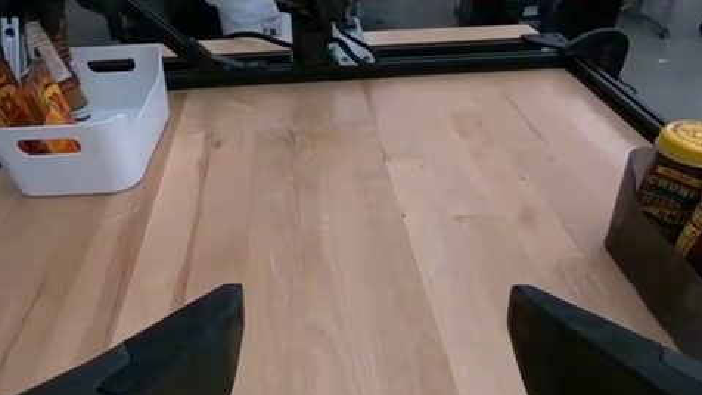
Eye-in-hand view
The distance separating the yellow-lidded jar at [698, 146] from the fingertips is 12.6 inches.
